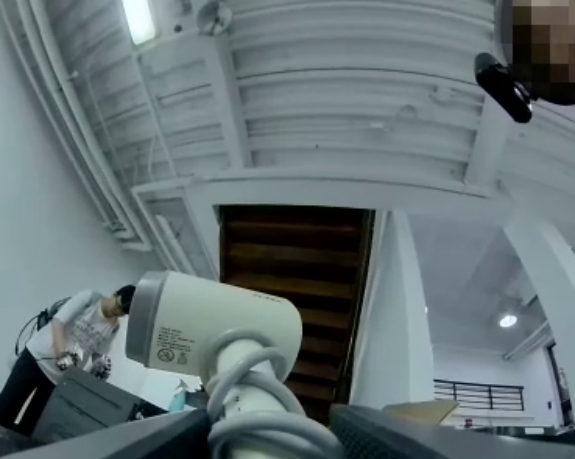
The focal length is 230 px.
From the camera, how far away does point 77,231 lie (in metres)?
1.886

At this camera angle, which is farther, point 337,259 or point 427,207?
point 337,259

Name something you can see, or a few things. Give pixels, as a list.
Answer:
- grey cord (287, 442)

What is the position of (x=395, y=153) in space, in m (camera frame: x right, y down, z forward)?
(0.774, -0.579, 1.698)

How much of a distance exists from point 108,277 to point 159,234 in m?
0.846

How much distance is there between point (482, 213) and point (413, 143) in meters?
0.693

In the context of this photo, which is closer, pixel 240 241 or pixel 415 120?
pixel 415 120

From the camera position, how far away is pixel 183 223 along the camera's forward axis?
2416 mm

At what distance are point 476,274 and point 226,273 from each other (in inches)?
137.23

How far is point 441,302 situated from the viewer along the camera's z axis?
3.441 meters

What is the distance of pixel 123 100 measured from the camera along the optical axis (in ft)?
5.826

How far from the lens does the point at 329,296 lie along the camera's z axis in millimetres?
1969

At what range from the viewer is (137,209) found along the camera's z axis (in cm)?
228.7

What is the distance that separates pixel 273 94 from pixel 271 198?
747mm

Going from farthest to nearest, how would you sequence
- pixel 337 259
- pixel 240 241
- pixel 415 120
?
pixel 240 241, pixel 337 259, pixel 415 120

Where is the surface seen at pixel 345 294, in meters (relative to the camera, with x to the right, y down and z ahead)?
(0.505, 0.547, 1.954)

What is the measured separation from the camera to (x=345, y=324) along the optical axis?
6.423 ft

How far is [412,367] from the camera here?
753mm
